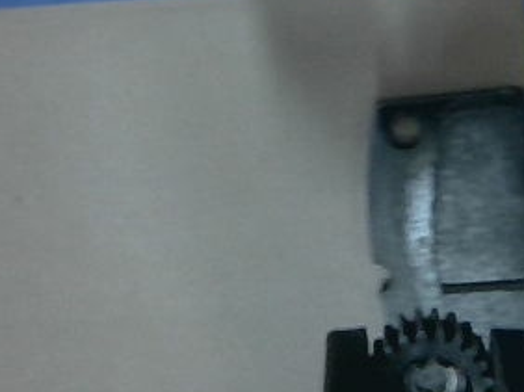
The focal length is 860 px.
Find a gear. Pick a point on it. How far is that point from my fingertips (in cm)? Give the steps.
Where the fingertips would meet: pixel (428, 383), depth ≈ 16.0 cm
Gear: pixel (433, 376), depth ≈ 14.6 cm
Ahead = object depth - fingertip depth = 14.6 - 16.0 = -1.4 cm
Right of the fingertips ≈ 0.0 cm
Down from the fingertips ≈ -0.6 cm
Straight-line distance = √(ahead² + right² + down²) = √((-1.4)² + 0.0² + (-0.6)²) = 1.5 cm
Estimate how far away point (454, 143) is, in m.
0.19
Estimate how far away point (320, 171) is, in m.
0.20
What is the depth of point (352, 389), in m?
0.13
